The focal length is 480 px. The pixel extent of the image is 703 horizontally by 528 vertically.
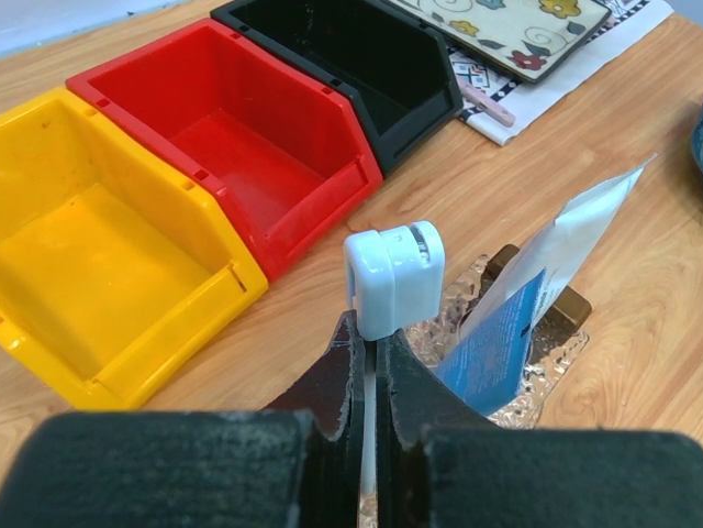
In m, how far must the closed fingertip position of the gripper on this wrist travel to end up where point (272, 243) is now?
0.165

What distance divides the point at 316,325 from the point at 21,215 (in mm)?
215

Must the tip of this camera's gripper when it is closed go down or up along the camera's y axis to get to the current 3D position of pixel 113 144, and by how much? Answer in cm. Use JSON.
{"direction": "up", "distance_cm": 9.1}

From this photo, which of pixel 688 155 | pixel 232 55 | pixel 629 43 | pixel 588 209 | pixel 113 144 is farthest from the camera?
pixel 629 43

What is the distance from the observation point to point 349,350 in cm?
11.0

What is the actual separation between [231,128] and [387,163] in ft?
0.481

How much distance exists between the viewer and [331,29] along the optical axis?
1.464 ft

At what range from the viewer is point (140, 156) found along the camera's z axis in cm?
28.5

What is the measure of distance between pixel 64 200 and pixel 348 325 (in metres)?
0.309

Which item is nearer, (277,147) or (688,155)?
(277,147)

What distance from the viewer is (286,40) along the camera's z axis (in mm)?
444

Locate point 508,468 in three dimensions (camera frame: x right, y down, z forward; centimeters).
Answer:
(1.1, 1.4, 3.2)

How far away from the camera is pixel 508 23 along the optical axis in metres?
0.528

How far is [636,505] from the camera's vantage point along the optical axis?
0.030 m

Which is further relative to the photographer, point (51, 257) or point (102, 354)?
point (51, 257)

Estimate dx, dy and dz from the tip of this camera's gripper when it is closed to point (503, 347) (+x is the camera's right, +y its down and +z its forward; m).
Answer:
(0.044, 0.009, 0.005)

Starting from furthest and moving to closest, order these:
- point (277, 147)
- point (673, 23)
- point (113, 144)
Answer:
point (673, 23), point (277, 147), point (113, 144)

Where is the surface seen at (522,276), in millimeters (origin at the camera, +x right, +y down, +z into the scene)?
(60, 4, 162)

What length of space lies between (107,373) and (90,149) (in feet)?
0.537

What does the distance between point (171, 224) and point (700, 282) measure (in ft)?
1.332

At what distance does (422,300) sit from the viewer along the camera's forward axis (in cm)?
11.3

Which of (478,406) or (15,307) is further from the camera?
(15,307)

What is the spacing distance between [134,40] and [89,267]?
26.5cm

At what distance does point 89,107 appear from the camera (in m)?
0.304

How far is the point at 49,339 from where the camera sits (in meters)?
0.296

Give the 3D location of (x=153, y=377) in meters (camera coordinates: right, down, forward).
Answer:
(-0.107, 0.062, 0.262)

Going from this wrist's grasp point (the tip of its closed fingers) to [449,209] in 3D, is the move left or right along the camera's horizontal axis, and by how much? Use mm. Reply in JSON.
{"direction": "right", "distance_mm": 75}
